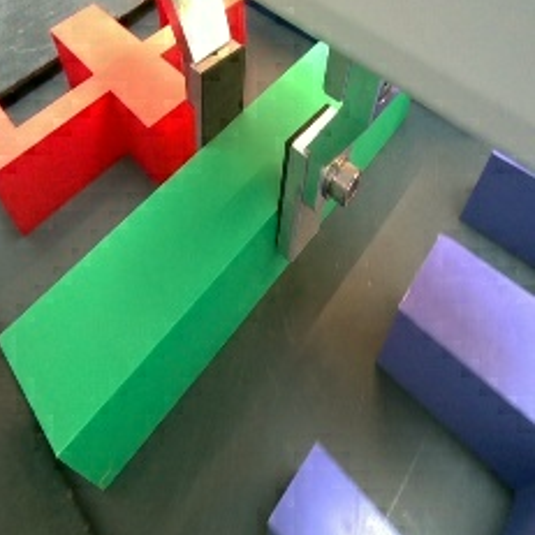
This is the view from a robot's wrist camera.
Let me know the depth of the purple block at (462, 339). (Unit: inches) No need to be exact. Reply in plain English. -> Roughly 4 in from the viewpoint.
